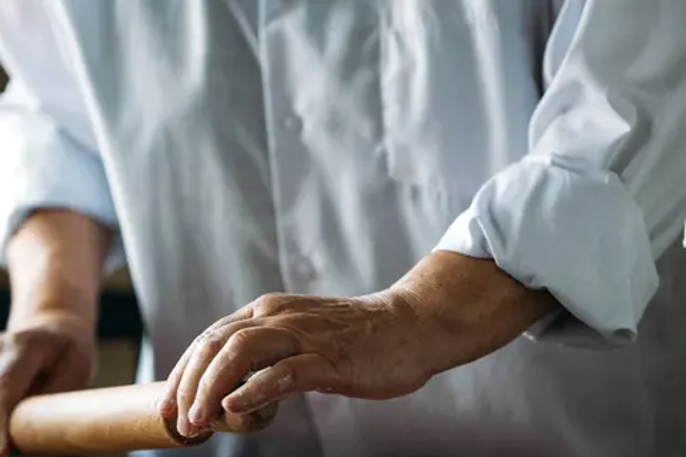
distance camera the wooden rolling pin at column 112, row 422 ~1195 mm.
